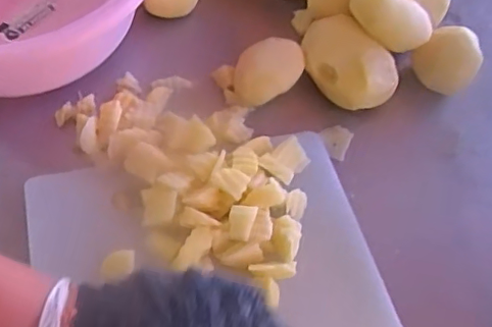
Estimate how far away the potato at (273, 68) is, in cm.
51.8
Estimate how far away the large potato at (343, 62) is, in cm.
51.3
